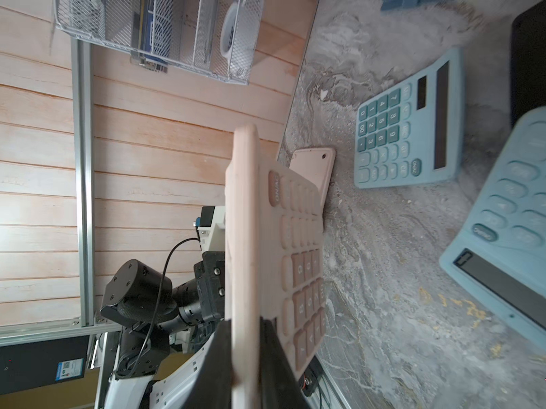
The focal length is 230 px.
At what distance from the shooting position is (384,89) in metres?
0.343

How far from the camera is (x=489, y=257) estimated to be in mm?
222

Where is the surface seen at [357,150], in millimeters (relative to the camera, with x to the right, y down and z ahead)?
(128, -78, 371)

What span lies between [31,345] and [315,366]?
2.552 ft

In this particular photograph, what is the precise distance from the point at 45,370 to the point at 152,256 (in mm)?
466

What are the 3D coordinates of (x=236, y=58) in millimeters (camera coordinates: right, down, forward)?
(-71, -258, 425)

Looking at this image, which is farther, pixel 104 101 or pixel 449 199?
pixel 104 101

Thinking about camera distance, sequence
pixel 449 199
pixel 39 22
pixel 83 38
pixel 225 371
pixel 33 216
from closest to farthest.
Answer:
pixel 225 371 < pixel 449 199 < pixel 83 38 < pixel 39 22 < pixel 33 216

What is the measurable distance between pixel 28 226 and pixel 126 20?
0.453 m

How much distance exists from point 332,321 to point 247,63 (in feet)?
1.525

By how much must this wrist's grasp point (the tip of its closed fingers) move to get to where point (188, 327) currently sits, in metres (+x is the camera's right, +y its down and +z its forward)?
(-0.104, 0.105, 0.202)

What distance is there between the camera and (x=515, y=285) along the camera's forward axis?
0.697 feet

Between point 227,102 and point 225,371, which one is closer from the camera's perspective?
point 225,371

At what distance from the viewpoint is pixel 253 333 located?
7.0 cm

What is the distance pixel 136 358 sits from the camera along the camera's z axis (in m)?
0.292

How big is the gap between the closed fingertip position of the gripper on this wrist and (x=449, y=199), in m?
0.272

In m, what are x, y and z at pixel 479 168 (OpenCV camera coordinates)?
(0.202, -0.033, 0.251)

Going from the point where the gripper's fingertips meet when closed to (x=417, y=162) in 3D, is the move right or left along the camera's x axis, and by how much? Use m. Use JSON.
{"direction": "right", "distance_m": 0.171}

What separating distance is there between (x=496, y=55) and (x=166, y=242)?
25.84 inches

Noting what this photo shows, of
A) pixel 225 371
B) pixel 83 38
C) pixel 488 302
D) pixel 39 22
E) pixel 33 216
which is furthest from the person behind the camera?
pixel 33 216

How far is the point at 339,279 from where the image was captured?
39.9cm

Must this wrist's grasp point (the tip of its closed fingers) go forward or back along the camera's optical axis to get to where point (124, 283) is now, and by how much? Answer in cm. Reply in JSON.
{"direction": "forward", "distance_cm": 14.9}

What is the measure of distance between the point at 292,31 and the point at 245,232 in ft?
1.985

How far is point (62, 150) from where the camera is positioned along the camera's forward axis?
42.7 cm

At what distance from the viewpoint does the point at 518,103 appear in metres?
0.220

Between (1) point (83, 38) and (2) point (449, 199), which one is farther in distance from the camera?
(1) point (83, 38)

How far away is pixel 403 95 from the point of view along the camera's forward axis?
298 millimetres
